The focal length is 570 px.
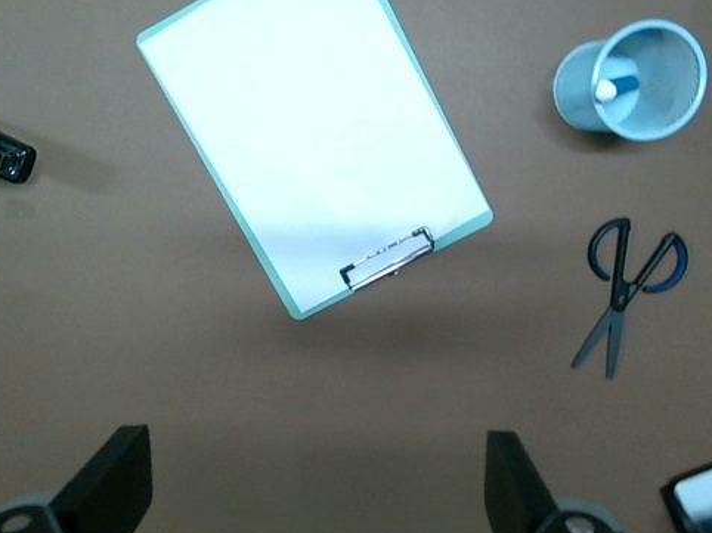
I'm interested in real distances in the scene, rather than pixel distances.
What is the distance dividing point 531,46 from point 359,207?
0.714 ft

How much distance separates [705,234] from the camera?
0.549 metres

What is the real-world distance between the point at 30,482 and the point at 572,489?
1.894 feet

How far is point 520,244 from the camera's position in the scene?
1.820ft

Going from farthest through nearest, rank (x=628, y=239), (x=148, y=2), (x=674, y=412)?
(x=674, y=412), (x=628, y=239), (x=148, y=2)

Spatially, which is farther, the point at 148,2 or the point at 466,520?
the point at 466,520

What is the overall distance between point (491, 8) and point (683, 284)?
1.074ft

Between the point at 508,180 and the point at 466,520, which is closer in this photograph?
the point at 508,180

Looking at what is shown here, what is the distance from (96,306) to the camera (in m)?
0.578

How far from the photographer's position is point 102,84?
0.529 m

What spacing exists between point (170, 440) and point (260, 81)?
37.9 centimetres

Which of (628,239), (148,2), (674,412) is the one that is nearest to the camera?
(148,2)

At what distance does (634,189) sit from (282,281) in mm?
351

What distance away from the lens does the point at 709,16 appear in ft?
1.654

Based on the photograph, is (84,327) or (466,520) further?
(466,520)

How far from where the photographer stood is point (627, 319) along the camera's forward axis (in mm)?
569

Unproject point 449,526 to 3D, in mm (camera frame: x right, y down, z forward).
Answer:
(101, 278, 624)

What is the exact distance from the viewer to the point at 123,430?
5.69 inches

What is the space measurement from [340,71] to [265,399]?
335mm

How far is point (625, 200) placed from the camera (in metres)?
0.543

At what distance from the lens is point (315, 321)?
576mm

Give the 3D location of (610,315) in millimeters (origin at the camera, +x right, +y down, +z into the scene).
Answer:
(253, 48, 566)

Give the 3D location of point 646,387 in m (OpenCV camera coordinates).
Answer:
(0.297, 0.123, 0.585)
